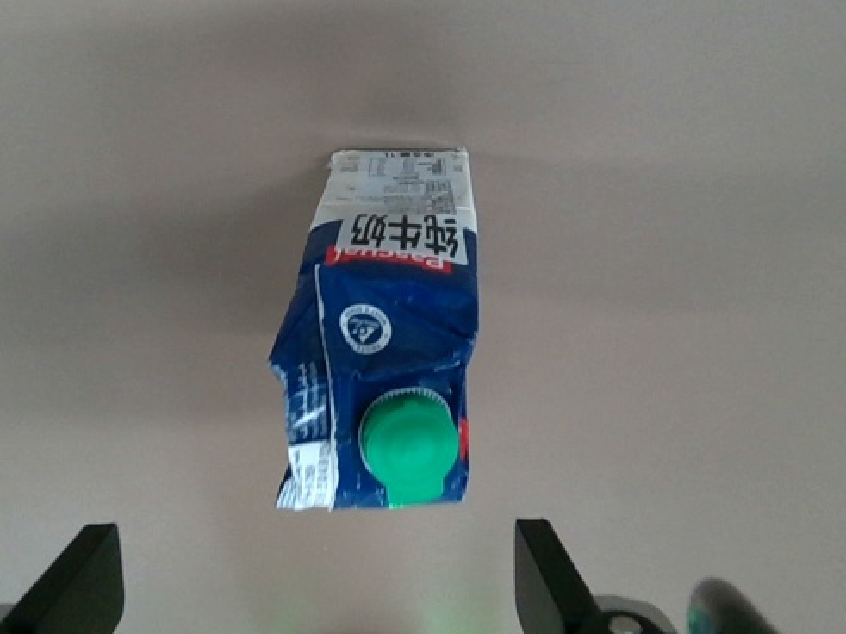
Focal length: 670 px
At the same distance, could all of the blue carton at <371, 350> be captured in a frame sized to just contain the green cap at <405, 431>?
No
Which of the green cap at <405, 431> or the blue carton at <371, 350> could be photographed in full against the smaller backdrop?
The green cap
